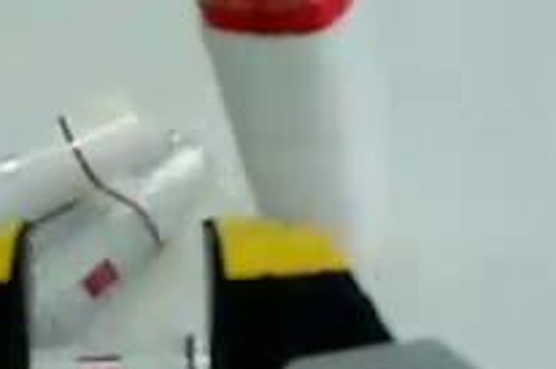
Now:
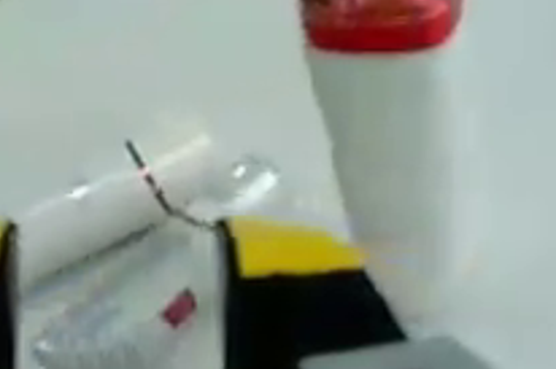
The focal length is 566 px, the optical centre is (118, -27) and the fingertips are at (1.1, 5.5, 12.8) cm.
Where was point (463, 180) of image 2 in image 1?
[362, 159]
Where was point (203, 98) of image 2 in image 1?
[144, 81]
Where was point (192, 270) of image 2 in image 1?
[111, 241]
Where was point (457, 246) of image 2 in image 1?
[363, 222]
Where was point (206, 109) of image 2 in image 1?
[142, 90]
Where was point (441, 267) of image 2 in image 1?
[351, 246]
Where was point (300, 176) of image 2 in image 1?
[228, 154]
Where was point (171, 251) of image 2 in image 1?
[91, 222]
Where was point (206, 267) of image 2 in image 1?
[124, 240]
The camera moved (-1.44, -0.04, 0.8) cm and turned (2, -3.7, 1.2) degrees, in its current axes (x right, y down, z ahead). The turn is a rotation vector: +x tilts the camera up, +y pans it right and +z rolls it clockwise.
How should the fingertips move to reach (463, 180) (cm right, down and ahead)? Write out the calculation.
Match in image 1: (362, 159)
Lens distortion: too large to triangulate
Depth by eye ≈ 12.5 cm
Right of the camera ≈ 9.3 cm
Down from the camera ≈ 5.6 cm
Offset = (right, down, depth) - fingertips = (9.3, 5.6, 12.5) - (1.1, 5.5, 12.8) = (8.2, 0.1, -0.3) cm
Would closing now pinch that exact spot? no
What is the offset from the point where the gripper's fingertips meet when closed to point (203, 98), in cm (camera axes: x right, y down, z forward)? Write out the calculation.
Match in image 1: (144, 81)
Lens distortion: too large to triangulate
Depth by eye ≈ 33.3 cm
Right of the camera ≈ 5.2 cm
Down from the camera ≈ 7.6 cm
Offset = (right, down, depth) - fingertips = (5.2, 7.6, 33.3) - (1.1, 5.5, 12.8) = (4.1, 2.1, 20.5) cm
Would closing now pinch that exact spot? no
